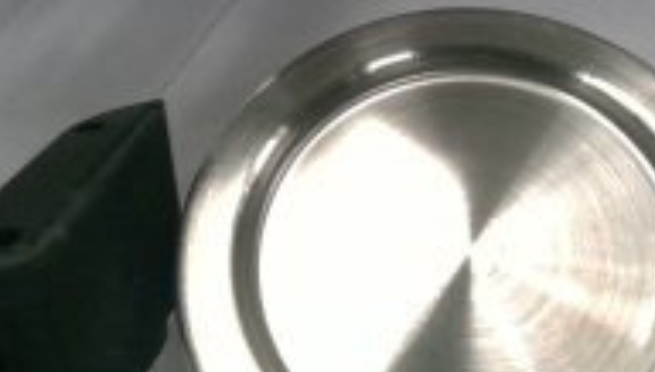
The distance separating the jar at [472, 284] and the surface at [80, 56] is roughly 8cm.
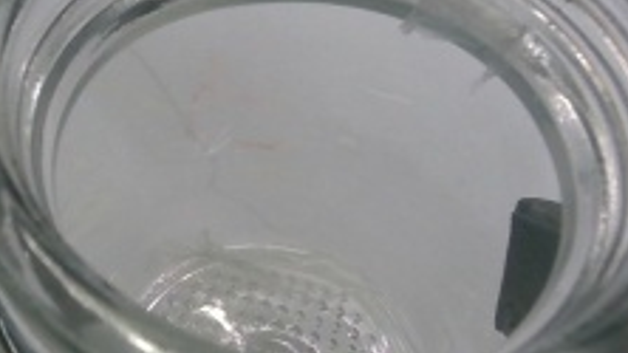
The distance separating the surface at [318, 235] and the surface at [439, 244] is roughly 4cm.
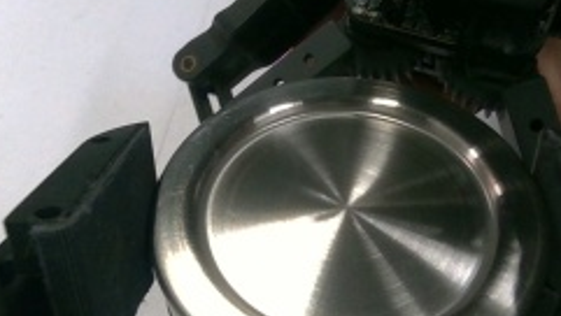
The distance separating the surface at [145, 228] and the surface at [3, 145] is roughly 23cm.
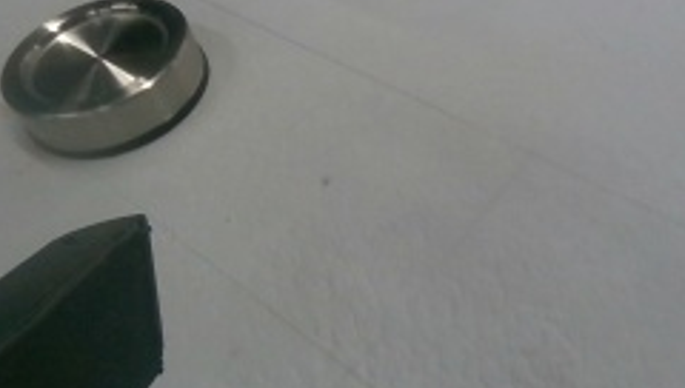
The distance separating the surface at [492, 292] and the lid at [104, 72] is roughly 16cm.
